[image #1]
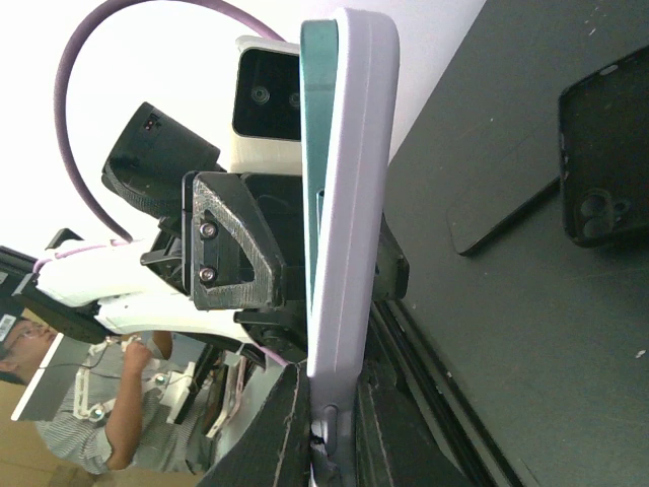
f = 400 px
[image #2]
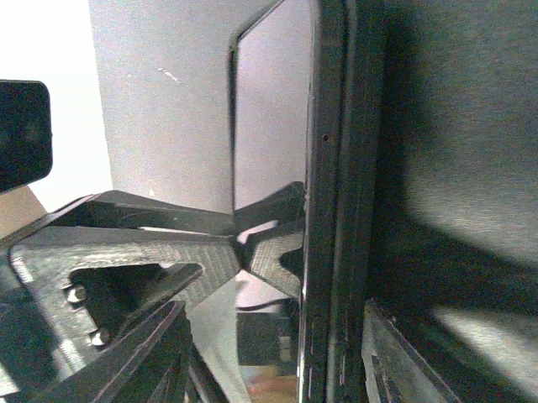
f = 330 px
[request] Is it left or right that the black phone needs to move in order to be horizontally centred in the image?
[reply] Right.
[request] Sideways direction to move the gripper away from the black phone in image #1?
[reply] Left.
